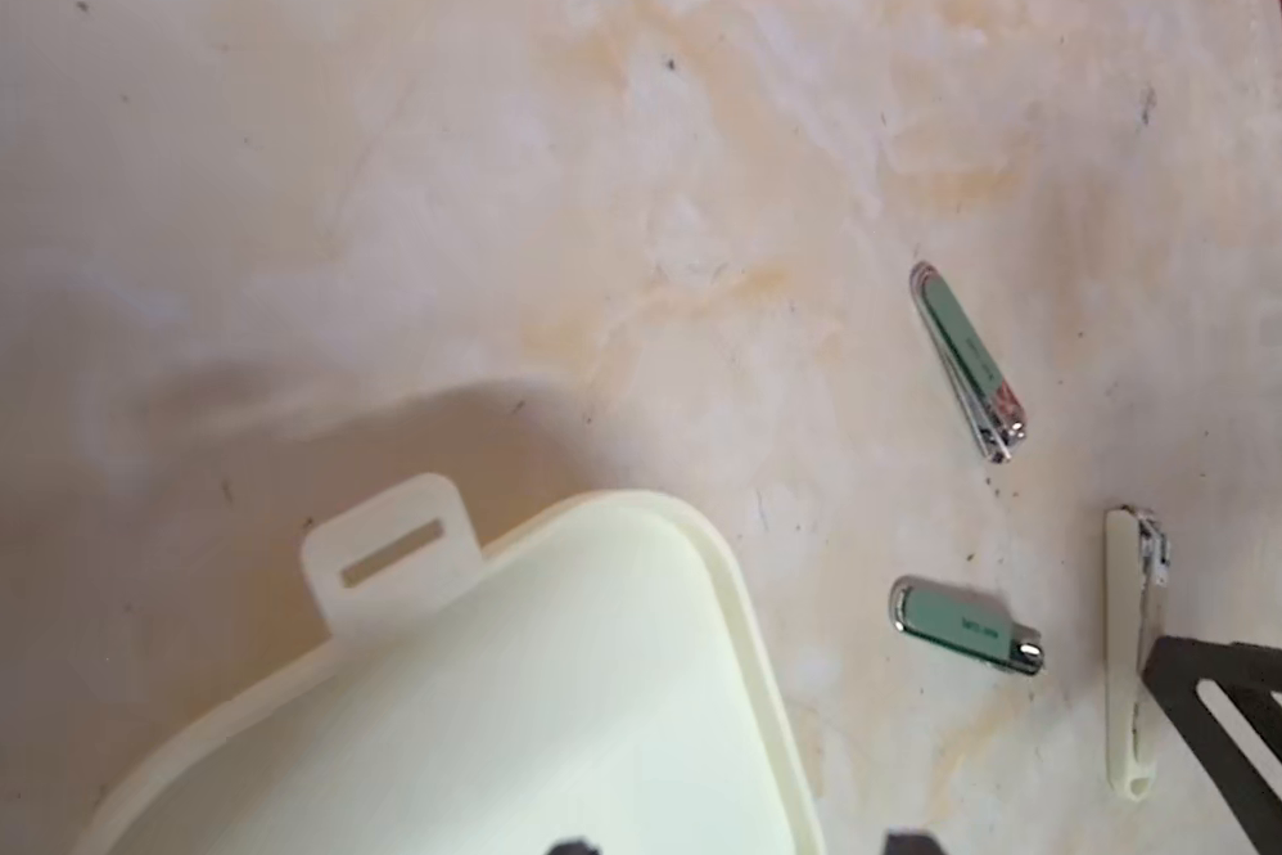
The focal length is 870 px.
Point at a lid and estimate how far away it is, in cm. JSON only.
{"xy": [425, 835], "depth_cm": 13.4}
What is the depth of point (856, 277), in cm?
21.8
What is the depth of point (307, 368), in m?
0.13
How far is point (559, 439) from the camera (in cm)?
15.9
